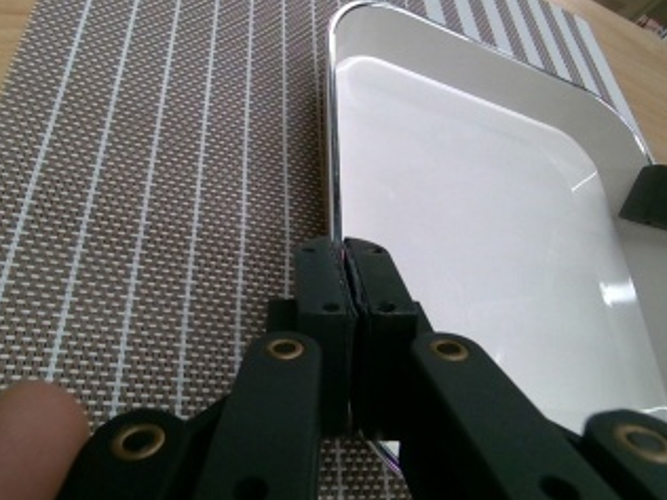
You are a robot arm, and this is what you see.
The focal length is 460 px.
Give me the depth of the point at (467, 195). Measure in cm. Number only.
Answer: 17
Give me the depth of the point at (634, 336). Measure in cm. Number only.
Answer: 18
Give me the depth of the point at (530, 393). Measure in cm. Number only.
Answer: 14
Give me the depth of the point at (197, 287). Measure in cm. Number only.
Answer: 11
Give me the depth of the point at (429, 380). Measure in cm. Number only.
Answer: 7
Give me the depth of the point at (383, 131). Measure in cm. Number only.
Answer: 17
